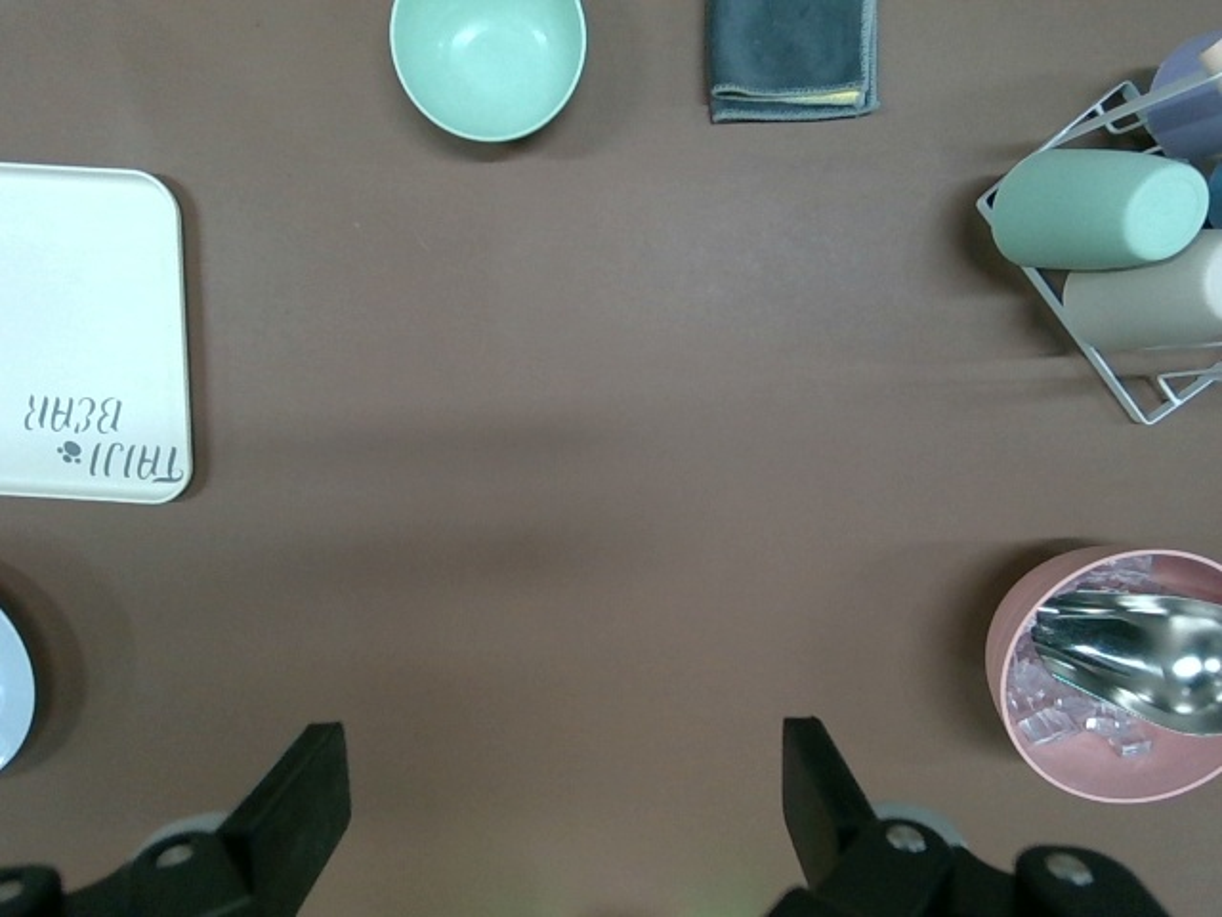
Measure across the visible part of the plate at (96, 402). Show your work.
Physical size: about 26.7 cm
Edge pixels: (96, 169), (96, 499)
Size in the image = 499 - 169 = 330 px
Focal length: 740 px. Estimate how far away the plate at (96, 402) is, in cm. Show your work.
Depth = focal length * physical size / size in the image = 740 * 26.7 / 330 = 59.9 cm
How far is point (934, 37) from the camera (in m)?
0.539
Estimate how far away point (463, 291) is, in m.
0.584
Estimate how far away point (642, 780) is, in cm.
65.2
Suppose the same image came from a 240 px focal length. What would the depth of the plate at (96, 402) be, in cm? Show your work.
Depth = focal length * physical size / size in the image = 240 * 26.7 / 330 = 19.4 cm
